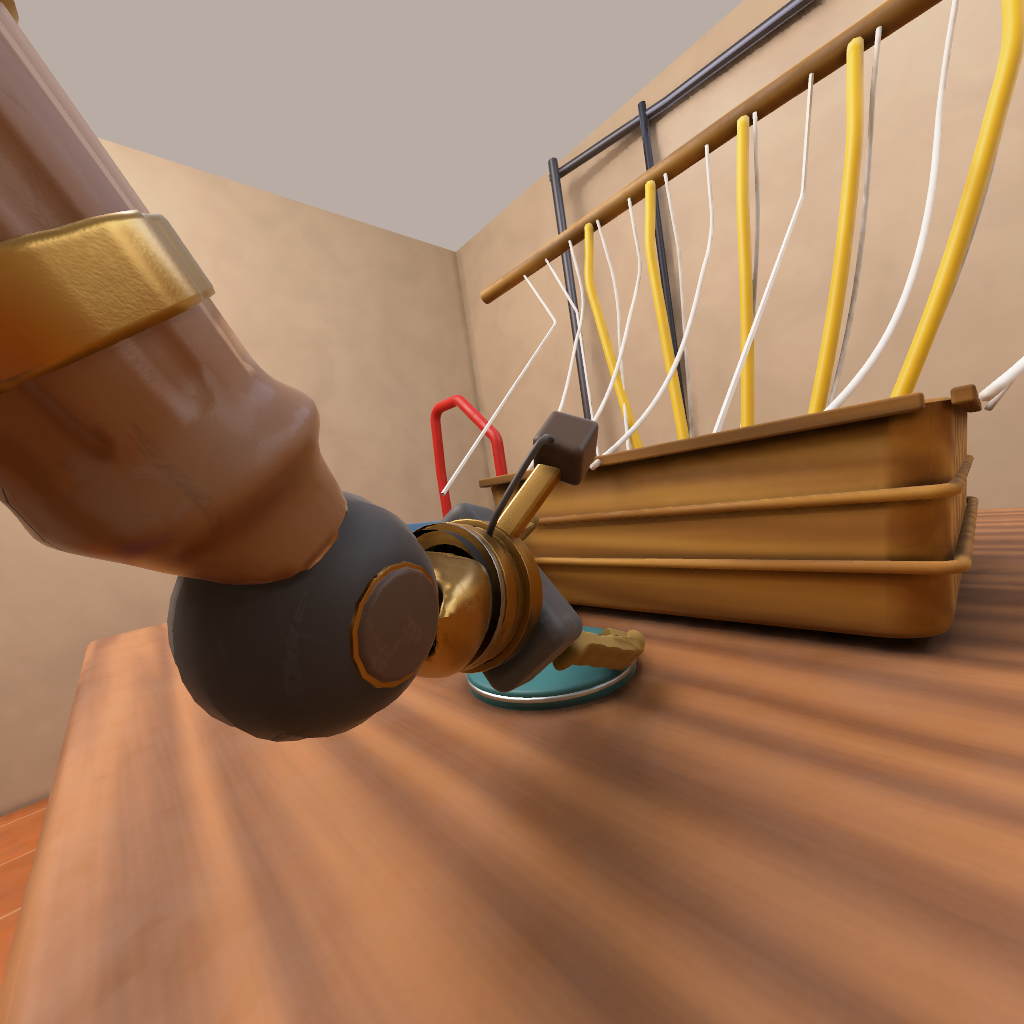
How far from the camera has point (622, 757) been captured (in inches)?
8.81

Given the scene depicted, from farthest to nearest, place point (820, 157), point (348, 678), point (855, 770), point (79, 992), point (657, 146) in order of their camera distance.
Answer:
point (657, 146)
point (820, 157)
point (855, 770)
point (79, 992)
point (348, 678)

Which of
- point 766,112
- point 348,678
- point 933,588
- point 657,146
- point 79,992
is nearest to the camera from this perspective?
point 348,678

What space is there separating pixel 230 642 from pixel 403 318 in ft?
9.943

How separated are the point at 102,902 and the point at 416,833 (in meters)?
0.128

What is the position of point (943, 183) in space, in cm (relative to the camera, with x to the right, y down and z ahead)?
(135.5, -103.1, 138.4)

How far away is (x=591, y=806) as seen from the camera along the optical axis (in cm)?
19.3

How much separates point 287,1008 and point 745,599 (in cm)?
34.0

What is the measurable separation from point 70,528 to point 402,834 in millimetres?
184

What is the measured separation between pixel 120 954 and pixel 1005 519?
97.4cm

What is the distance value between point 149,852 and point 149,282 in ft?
0.860

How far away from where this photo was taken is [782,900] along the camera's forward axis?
0.140m

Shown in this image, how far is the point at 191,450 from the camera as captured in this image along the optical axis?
80 mm

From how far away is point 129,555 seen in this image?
0.262 ft

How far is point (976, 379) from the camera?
4.562 feet

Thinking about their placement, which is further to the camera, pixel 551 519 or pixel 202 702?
pixel 551 519

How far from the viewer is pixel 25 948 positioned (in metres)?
0.167

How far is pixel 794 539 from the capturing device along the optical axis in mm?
313

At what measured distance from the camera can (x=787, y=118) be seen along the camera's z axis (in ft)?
5.401

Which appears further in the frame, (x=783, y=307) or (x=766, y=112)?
(x=783, y=307)

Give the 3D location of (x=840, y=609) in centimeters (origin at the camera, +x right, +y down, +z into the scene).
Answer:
(22.5, 6.7, 30.2)

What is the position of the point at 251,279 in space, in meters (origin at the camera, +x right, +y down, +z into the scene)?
(-1.309, -1.168, 2.216)

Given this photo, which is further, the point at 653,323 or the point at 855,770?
the point at 653,323
